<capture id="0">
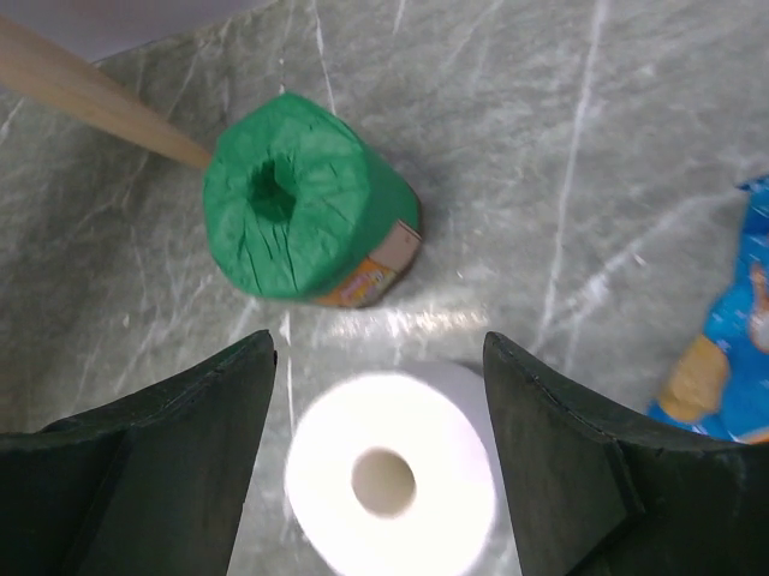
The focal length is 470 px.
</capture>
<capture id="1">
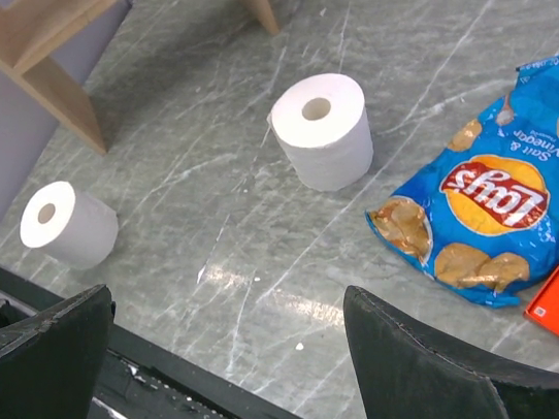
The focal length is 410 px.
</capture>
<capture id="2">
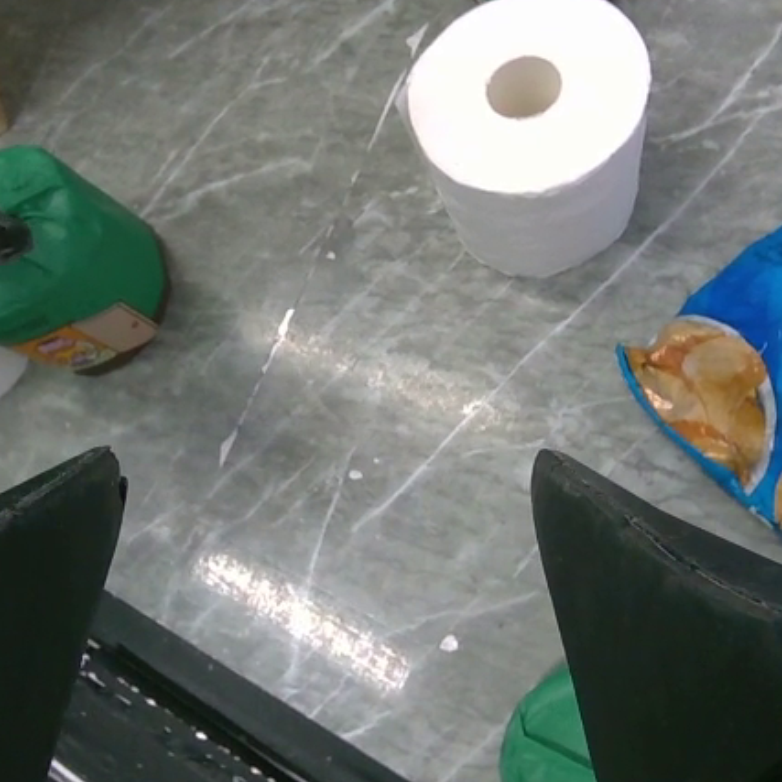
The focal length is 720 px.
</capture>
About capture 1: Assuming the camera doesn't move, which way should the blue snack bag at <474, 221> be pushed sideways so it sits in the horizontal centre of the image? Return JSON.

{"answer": "left"}

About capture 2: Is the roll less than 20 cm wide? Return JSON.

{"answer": true}

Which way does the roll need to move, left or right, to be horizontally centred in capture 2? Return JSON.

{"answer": "left"}

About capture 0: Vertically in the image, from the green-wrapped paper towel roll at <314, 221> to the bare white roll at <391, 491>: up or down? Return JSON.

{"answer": "down"}

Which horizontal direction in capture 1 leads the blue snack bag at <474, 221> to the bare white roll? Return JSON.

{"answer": "left"}

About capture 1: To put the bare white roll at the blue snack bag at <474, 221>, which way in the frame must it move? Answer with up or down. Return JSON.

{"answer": "down"}

